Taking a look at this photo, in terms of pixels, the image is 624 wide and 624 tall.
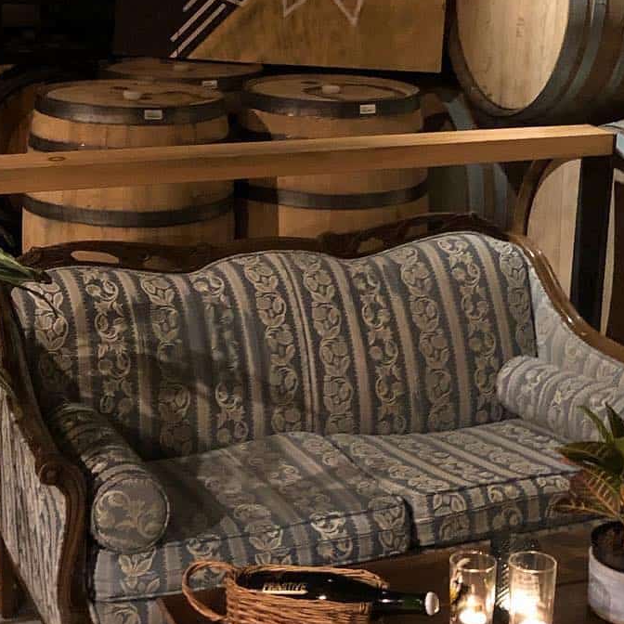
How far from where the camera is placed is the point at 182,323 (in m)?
2.99

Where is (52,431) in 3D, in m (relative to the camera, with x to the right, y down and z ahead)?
(-0.49, 0.22, 2.77)

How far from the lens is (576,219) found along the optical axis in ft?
12.3

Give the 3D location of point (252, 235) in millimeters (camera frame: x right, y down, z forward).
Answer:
(-156, -200, 3808)

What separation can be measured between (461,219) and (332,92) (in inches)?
23.6

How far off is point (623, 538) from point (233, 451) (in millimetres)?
979

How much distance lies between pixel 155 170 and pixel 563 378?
962 mm

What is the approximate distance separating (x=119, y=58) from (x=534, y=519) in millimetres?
2890

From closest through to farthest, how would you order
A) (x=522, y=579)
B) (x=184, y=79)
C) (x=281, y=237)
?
(x=522, y=579) → (x=281, y=237) → (x=184, y=79)

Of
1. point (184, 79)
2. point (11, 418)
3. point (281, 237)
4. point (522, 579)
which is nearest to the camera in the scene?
point (522, 579)

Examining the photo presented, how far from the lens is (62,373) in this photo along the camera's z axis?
9.45 feet

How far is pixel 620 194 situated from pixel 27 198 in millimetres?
1464

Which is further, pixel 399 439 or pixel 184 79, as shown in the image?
pixel 184 79

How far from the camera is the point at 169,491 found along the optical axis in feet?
9.01

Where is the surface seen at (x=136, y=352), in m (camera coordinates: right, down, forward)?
(-0.35, 0.08, 2.93)

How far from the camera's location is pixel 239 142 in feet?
12.0

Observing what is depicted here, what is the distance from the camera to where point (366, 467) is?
2.89 metres

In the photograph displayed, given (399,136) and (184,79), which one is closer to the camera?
(399,136)

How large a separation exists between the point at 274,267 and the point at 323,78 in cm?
116

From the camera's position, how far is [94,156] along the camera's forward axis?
9.99 feet

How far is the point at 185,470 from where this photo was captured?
9.40 feet

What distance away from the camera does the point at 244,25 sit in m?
4.61

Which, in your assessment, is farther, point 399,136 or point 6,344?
point 399,136
